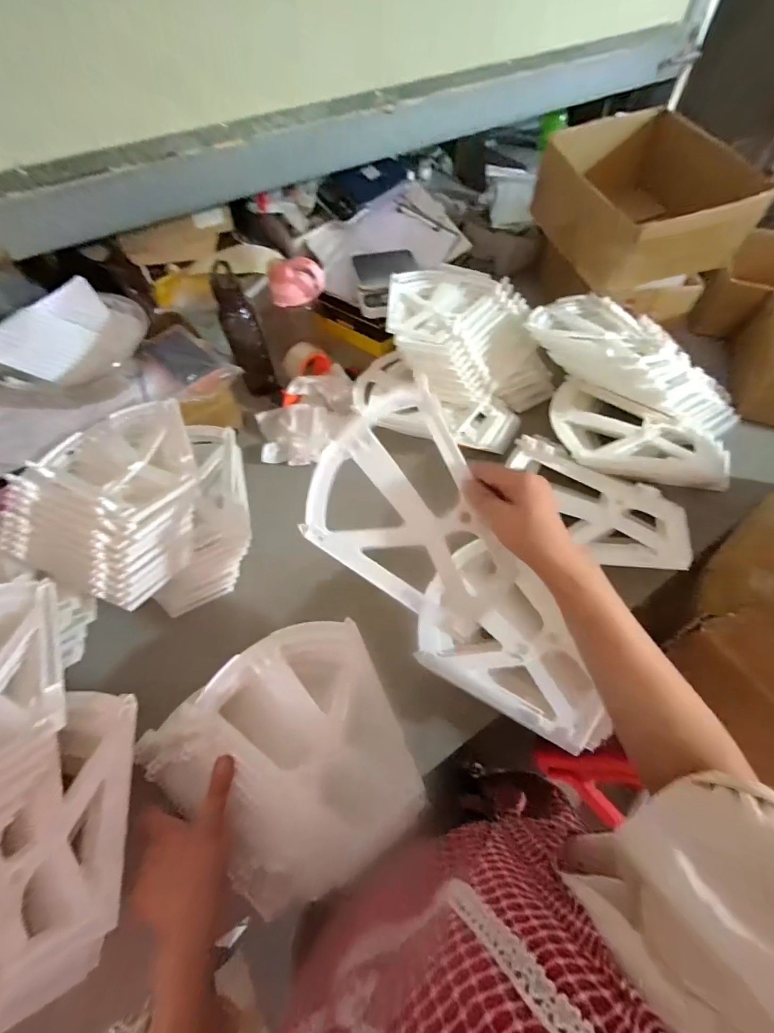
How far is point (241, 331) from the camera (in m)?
0.712
